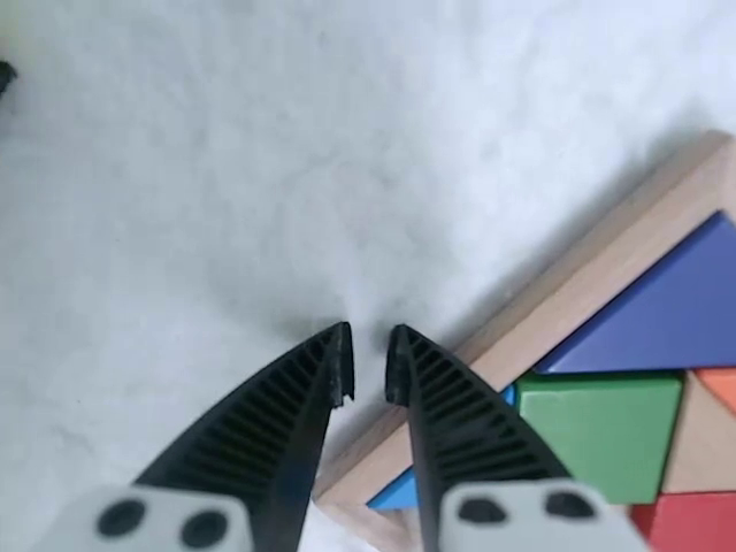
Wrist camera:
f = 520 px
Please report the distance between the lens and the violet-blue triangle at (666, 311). 107 mm
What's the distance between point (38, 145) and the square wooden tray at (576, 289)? 115 mm
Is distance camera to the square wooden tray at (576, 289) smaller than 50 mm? No
